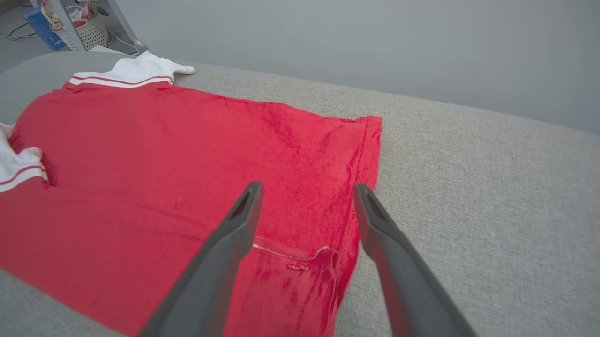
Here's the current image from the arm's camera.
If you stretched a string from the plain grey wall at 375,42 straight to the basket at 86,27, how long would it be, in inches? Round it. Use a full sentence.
The actual distance between the plain grey wall at 375,42 and the basket at 86,27 is close to 58 inches.
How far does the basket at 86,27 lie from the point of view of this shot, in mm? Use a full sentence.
Seen from the camera, the basket at 86,27 lies at a depth of 1104 millimeters.
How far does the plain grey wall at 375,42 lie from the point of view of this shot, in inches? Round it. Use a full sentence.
The plain grey wall at 375,42 is at a depth of 16 inches.
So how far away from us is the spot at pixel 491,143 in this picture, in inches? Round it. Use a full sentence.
The estimated depth of the spot at pixel 491,143 from the camera is 9 inches.
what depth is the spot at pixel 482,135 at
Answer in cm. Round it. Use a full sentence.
Along the camera's viewing axis, the spot at pixel 482,135 is 24 centimeters out.
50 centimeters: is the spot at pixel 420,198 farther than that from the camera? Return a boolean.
false
